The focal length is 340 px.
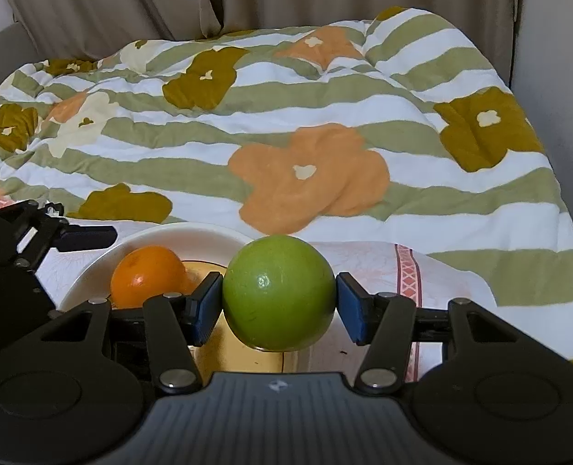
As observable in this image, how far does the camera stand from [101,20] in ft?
3.554

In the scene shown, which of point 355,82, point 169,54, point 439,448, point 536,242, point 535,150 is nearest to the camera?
point 439,448

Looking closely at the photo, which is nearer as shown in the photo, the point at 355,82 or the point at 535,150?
the point at 535,150

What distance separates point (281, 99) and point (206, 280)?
1.958 feet

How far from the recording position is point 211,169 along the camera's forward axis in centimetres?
58.8

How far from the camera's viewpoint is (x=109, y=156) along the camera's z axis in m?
0.713

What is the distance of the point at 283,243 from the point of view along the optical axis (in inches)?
5.09

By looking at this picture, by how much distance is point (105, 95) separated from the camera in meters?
0.868

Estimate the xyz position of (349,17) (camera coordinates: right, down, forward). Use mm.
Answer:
(221, -716, 971)

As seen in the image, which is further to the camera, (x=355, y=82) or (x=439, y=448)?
(x=355, y=82)

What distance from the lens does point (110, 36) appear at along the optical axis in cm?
115.4

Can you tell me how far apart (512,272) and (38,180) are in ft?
3.359

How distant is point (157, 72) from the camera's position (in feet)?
3.117

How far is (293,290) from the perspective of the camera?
0.119 m

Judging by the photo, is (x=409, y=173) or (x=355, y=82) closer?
(x=409, y=173)

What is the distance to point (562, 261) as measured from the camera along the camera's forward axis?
333 mm

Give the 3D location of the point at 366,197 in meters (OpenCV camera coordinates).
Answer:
(0.120, -0.052, 0.501)

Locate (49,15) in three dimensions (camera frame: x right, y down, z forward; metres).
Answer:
(-1.090, -0.964, 1.043)

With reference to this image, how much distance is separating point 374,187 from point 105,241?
39.3cm

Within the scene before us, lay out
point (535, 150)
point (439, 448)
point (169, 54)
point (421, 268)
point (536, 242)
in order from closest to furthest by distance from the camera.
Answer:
point (439, 448) < point (421, 268) < point (536, 242) < point (535, 150) < point (169, 54)

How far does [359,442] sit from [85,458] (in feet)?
0.135

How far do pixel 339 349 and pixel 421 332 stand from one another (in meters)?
0.121

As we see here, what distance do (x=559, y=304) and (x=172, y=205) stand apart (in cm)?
59.8
